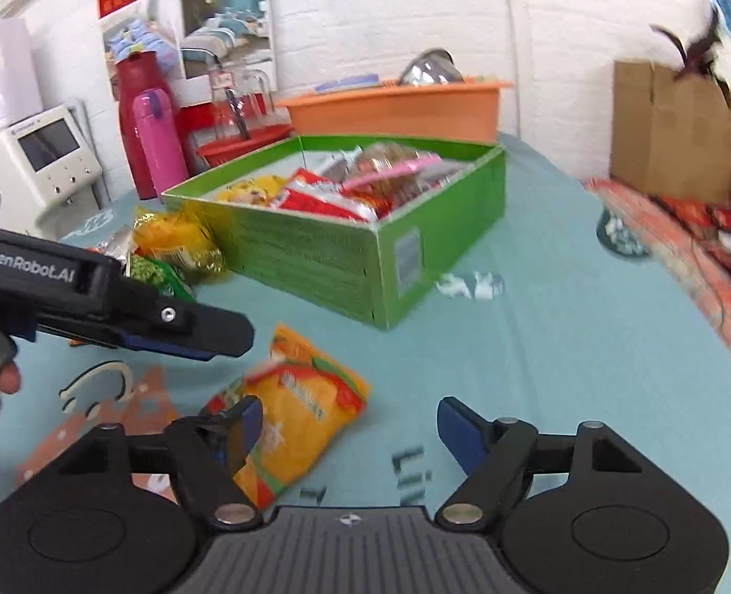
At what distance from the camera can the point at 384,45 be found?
0.60 m

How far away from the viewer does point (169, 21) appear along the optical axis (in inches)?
21.55

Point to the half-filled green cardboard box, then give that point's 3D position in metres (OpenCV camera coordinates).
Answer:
[299, 249], at (-0.042, -0.030, 0.243)

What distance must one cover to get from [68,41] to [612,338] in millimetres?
1109

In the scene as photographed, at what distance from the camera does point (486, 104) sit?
0.43 m

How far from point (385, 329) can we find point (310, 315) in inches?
2.13

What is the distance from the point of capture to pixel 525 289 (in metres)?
0.25

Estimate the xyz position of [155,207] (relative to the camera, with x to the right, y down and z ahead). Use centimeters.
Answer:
(-35.5, -15.3, 57.9)

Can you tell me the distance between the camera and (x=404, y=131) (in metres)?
0.45

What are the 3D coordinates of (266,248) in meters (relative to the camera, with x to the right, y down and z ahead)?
(-0.070, -0.035, 0.266)

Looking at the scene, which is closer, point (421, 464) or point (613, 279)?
point (421, 464)

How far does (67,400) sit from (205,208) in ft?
0.61

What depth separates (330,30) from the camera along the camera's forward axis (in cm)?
58.4

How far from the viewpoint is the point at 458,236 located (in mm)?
280

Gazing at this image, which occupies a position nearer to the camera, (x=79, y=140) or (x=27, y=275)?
(x=27, y=275)

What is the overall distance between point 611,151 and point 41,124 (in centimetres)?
121.8

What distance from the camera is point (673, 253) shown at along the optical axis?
0.40 metres

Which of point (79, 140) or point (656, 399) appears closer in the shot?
point (656, 399)
